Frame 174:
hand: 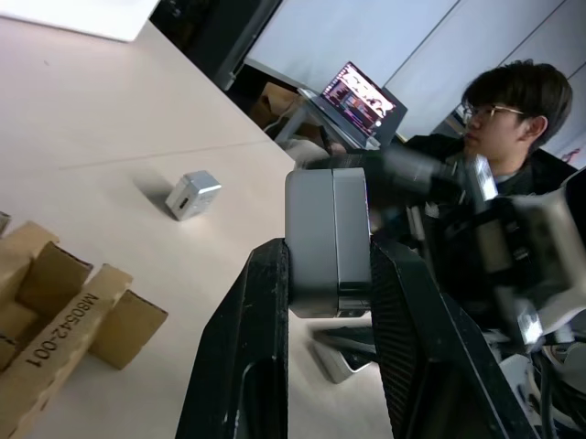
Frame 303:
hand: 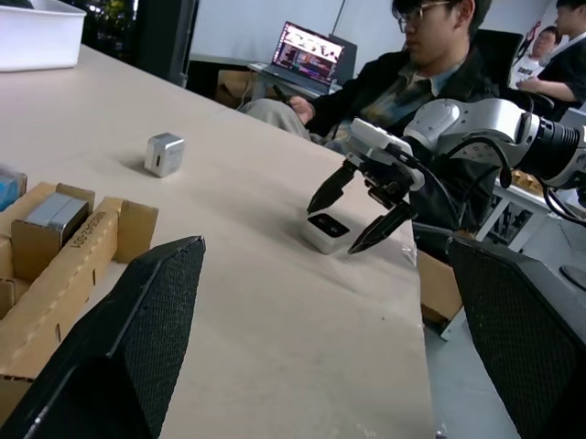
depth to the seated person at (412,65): 992 mm
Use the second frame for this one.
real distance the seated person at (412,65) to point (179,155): 820 mm
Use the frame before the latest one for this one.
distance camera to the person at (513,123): 861 mm
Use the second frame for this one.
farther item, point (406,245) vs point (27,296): Point (406,245)
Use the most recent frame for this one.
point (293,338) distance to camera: 260 mm
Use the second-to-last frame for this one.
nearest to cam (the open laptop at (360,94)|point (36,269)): Point (36,269)
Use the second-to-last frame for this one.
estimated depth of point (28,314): 182 mm
